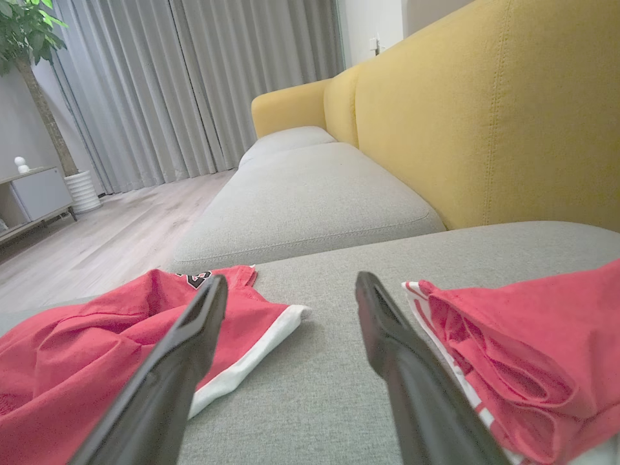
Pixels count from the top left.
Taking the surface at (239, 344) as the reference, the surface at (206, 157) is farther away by 3.373m.
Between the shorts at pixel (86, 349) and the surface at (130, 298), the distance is 0.063m.
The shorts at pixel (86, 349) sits 0.200m from the camera.
